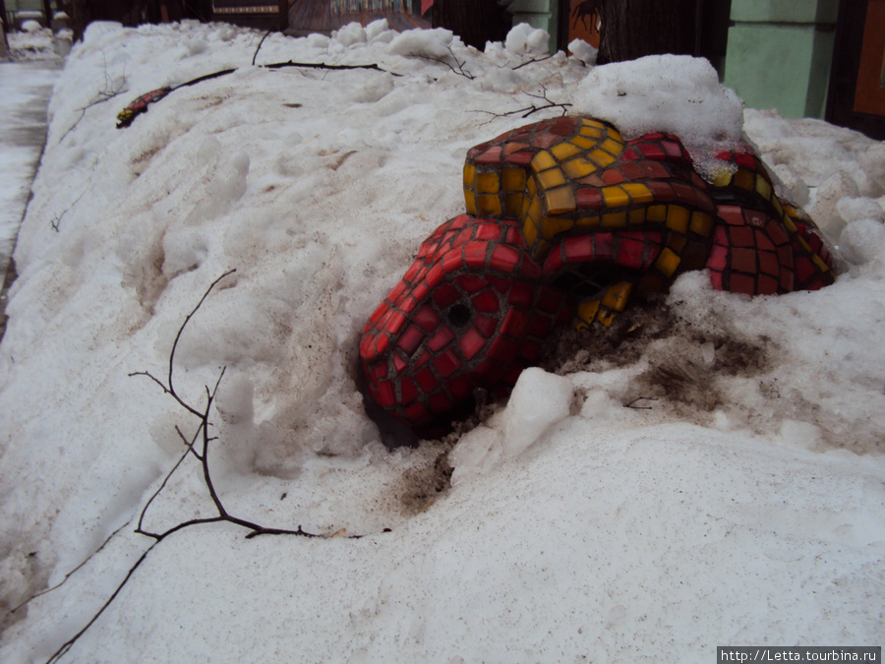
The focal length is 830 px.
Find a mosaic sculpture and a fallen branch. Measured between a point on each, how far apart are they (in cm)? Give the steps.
Mosaic sculpture: at (572, 255), depth ≈ 97.0 cm
Fallen branch: at (531, 107), depth ≈ 165.1 cm
Difference in the image plane ≈ 35.7 cm
Depth difference = 165.1 - 97.0 = 68.1 cm
Straight-line distance = sqrt(difference in the image plane^2 + depth difference^2) = sqrt(35.7^2 + 68.1^2) = 76.9 cm
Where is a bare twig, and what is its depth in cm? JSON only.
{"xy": [324, 66], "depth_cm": 217.1}
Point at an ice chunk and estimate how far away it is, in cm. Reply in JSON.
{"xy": [665, 100], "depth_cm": 106.3}
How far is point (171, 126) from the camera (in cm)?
196.0
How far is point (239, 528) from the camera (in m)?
0.938
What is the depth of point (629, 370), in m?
0.961
